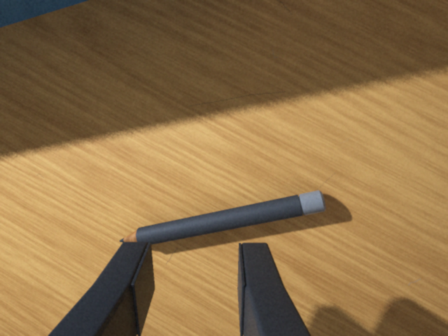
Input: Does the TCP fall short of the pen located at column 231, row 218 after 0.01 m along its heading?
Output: Yes
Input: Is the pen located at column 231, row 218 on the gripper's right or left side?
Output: Right
